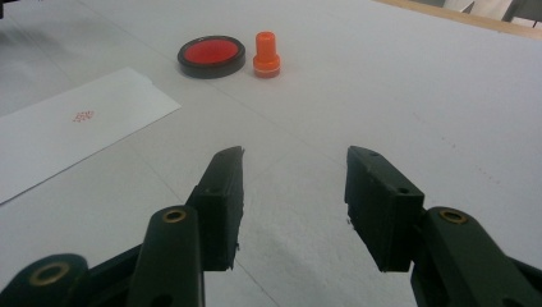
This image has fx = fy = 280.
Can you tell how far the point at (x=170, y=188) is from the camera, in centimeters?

17.9 cm

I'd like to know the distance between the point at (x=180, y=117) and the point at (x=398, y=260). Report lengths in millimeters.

199 mm

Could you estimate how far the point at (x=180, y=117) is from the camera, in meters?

0.230 m

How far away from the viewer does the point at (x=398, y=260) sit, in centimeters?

7.5 cm

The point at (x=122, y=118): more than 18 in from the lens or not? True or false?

false

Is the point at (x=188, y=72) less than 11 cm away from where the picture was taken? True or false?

false

